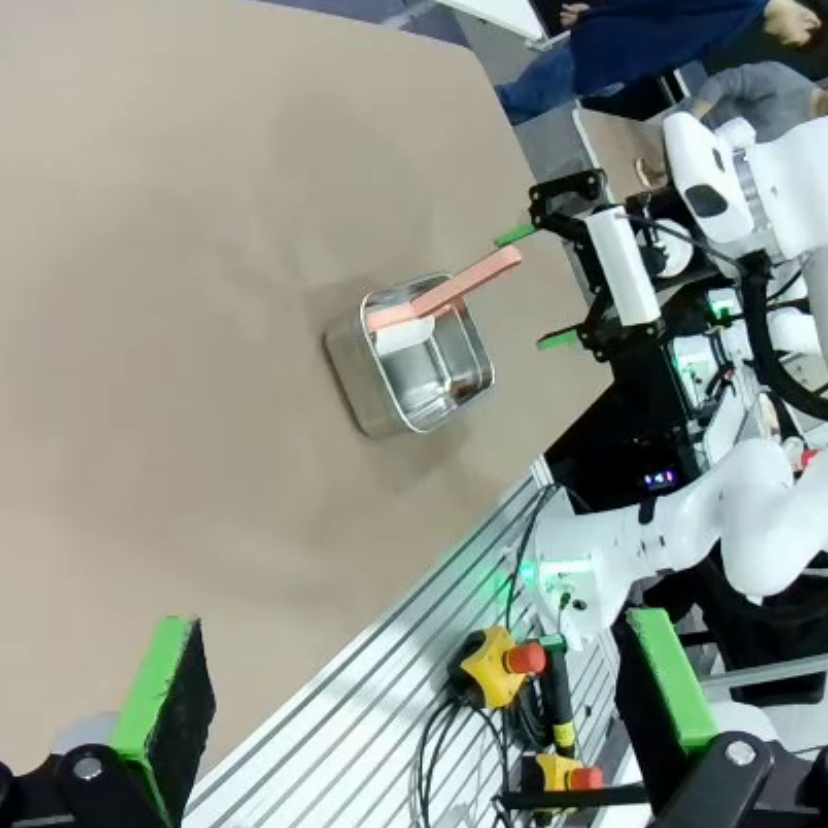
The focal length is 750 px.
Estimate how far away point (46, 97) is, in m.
0.460
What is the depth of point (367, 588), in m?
0.605
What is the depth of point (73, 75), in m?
0.483
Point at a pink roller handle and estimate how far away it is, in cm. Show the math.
Location: (495, 264)
Edges: (367, 330), (519, 256)
Apparent size = √((519 - 367)² + (330 - 256)²) = 169 px
True size ≈ 14.1 cm
Distance from the camera = focal length · true size / apparent size = 750 · 14.1 / 169 = 62.6 cm
